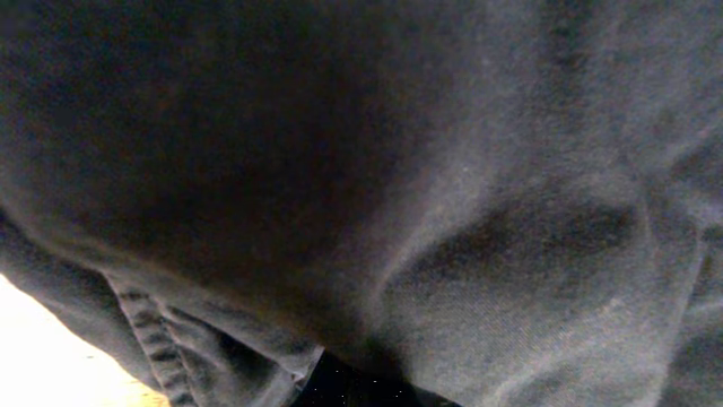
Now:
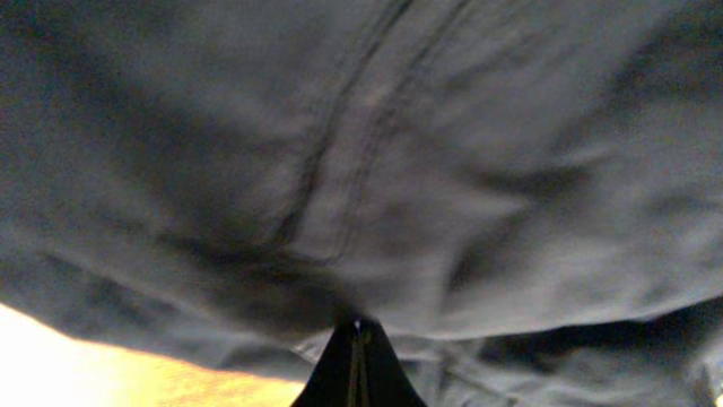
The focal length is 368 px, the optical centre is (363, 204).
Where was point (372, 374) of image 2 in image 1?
on the gripper
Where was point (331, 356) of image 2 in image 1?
on the gripper
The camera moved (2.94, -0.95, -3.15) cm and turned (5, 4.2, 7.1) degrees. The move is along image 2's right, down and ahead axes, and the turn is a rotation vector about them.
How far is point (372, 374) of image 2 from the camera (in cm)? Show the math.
Match in image 1: it moves with the camera, so can't triangulate
Estimated depth ≈ 6.4 cm
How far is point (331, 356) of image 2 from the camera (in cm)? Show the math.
Match in image 1: it moves with the camera, so can't triangulate
Estimated depth ≈ 7.1 cm
